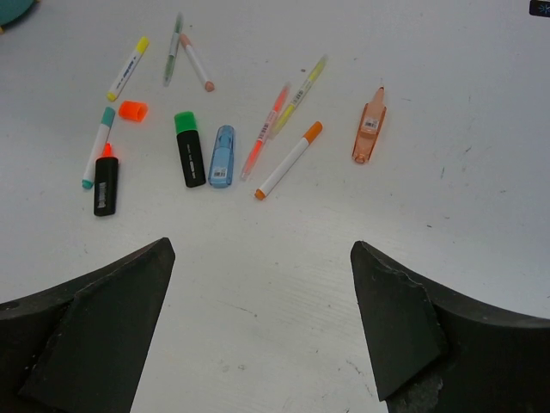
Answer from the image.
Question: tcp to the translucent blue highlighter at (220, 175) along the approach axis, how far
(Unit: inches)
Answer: 7.6 in

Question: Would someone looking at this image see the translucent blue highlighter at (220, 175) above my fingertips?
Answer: Yes

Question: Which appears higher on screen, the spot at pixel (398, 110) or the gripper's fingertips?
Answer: The spot at pixel (398, 110)

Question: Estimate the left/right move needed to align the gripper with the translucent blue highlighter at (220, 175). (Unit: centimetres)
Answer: Left 5.8 cm

